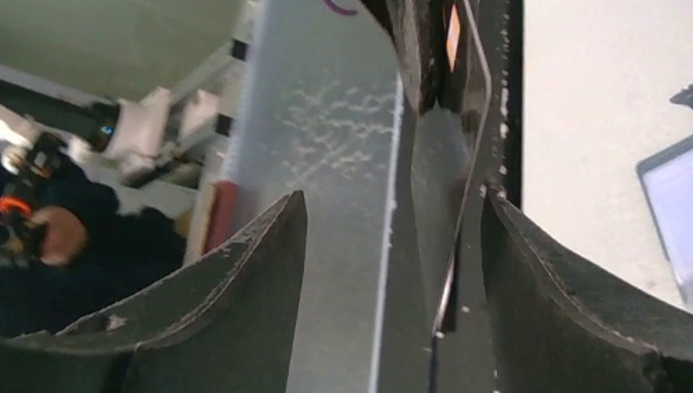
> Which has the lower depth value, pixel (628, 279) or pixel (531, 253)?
That would be pixel (531, 253).
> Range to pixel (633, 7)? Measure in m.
Around 0.354 m.
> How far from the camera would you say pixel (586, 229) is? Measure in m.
I'd say 0.347 m.
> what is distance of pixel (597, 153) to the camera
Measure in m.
It's roughly 0.353 m from the lens.
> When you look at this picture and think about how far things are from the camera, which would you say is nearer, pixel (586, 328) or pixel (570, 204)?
Pixel (586, 328) is nearer the lens.
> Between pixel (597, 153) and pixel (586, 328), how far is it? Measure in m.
Roughly 0.308 m.
